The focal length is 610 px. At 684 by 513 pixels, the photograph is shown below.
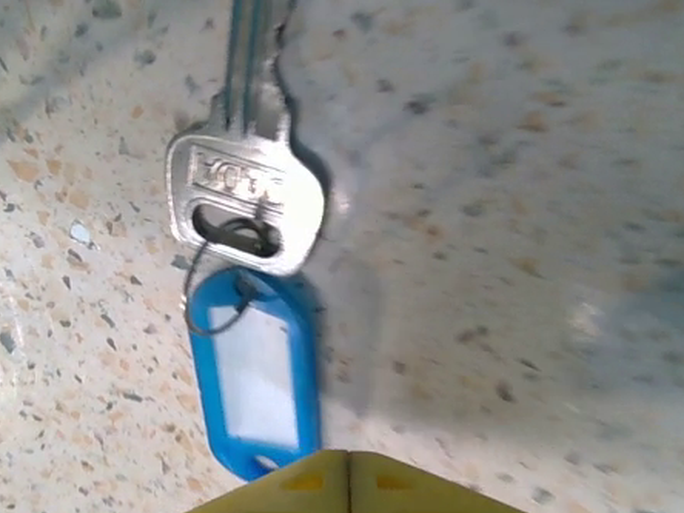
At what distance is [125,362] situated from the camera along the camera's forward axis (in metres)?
0.115

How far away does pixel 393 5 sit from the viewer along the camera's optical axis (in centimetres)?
7.4

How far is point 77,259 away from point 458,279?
66mm

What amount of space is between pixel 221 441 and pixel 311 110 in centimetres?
6.6

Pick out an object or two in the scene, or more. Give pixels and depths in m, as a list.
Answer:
- blue tag [256,376]: 0.104 m
- key [245,199]: 0.091 m

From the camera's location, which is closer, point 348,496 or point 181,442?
point 348,496

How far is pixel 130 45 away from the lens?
85 mm

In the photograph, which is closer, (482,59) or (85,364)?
(482,59)

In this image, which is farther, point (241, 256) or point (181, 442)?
point (181, 442)

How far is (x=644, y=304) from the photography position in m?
0.082

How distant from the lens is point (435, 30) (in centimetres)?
7.4

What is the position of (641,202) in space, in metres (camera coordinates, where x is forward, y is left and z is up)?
(0.076, -0.038, 0.007)

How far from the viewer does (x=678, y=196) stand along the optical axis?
7.5 cm

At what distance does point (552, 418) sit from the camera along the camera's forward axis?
9.5 centimetres

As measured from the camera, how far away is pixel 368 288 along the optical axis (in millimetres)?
93

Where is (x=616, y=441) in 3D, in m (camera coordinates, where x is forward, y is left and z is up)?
(0.094, -0.043, -0.029)

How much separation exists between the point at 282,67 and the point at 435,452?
0.068 m

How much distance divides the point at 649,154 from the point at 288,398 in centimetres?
6.8
